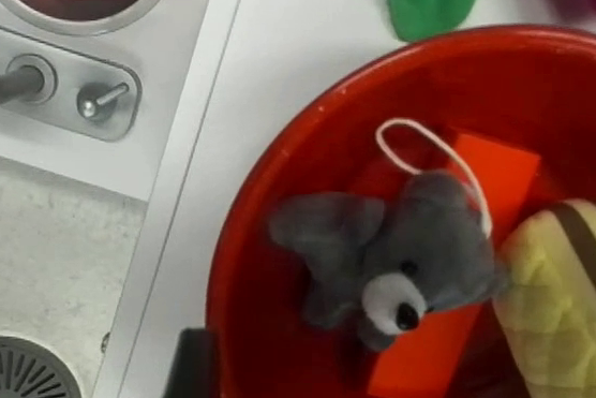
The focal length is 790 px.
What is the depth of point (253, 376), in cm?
23.4
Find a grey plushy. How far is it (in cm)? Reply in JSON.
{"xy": [402, 264], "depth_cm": 21.9}
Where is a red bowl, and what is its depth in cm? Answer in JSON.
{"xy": [545, 87], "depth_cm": 21.5}
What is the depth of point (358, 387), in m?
0.263
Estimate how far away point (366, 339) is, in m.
0.239
